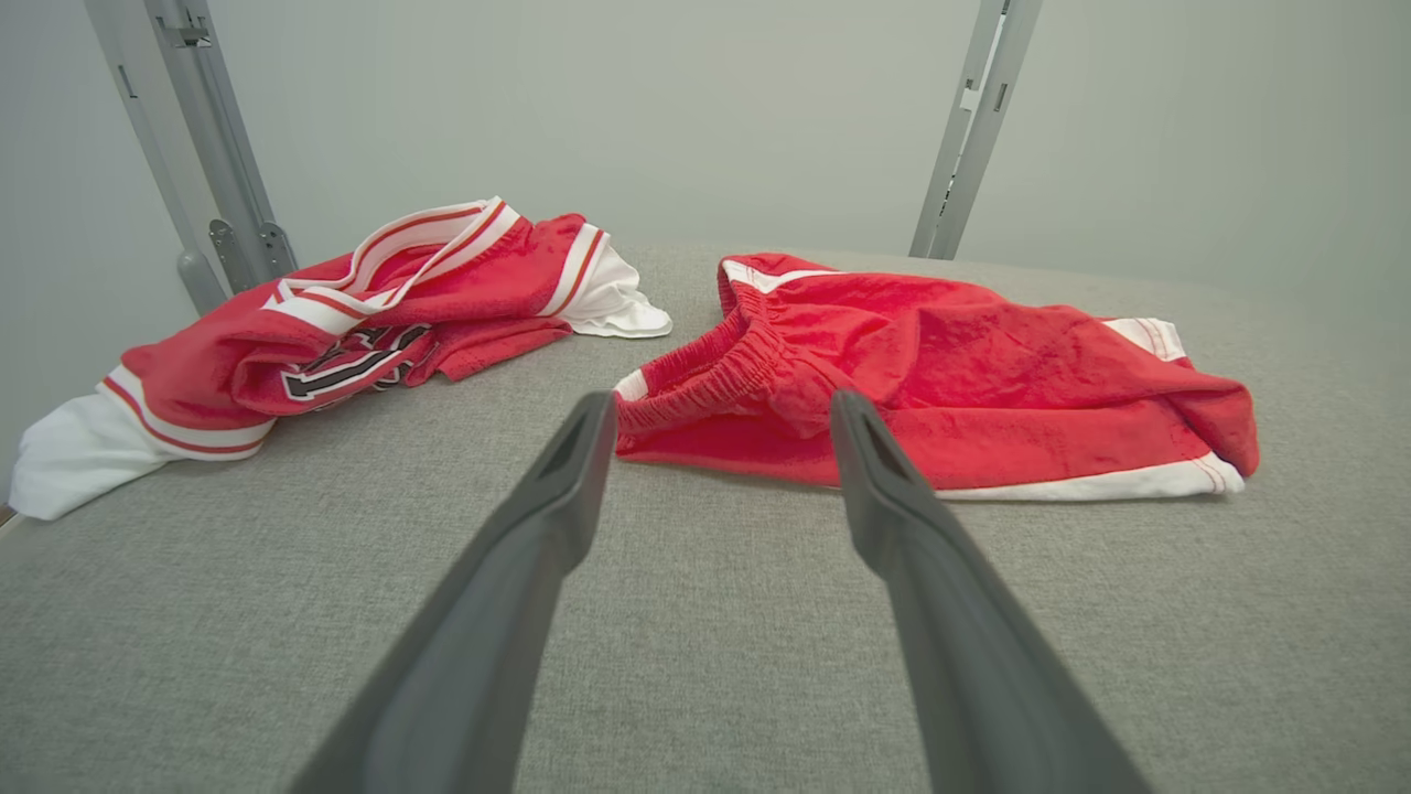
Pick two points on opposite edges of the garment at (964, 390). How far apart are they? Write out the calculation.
Physical size ≈ 29.4 cm
Opposite edges: (674, 352), (1254, 429)
Size in the image = √((1254 − 674)² + (429 − 352)²) = 585 px
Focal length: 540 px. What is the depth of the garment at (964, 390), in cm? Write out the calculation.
Depth = focal length × physical size / size in the image = 540 × 29.4 / 585 = 27.1 cm
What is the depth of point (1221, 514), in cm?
24.8
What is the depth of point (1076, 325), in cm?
26.5
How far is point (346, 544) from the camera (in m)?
0.208
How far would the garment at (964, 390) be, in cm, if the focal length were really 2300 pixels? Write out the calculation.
Depth = focal length × physical size / size in the image = 2300 × 29.4 / 585 = 115.6 cm
